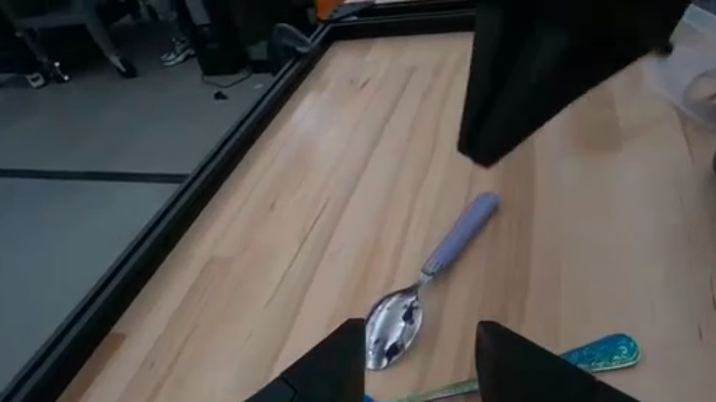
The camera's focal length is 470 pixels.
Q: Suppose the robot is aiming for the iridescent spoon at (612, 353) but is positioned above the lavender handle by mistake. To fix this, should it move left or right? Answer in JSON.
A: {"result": "right"}
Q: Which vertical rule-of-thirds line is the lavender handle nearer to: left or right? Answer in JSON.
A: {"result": "right"}
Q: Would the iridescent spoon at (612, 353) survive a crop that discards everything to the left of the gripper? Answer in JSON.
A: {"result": "yes"}
